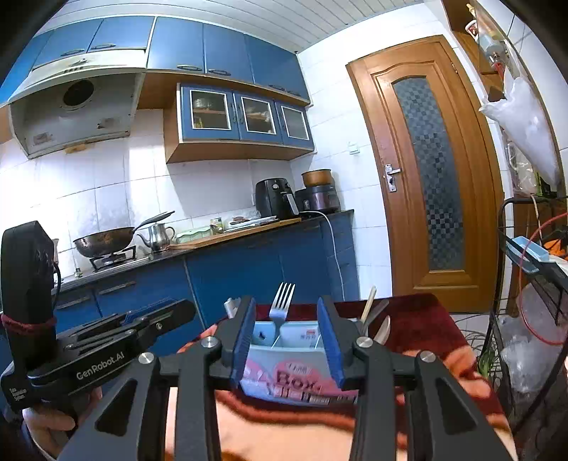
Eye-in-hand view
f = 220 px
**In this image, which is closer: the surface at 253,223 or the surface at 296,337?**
The surface at 296,337 sits closer.

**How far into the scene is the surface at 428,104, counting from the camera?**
I'd estimate 911 mm.

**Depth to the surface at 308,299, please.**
The surface at 308,299 sits about 1235 mm away.

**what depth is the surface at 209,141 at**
Depth: 1024 mm.

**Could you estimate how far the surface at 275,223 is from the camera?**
It's roughly 1023 mm from the lens.

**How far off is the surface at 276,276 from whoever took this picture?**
It's 1069 mm away.

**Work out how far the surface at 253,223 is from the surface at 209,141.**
The distance is about 517 mm.

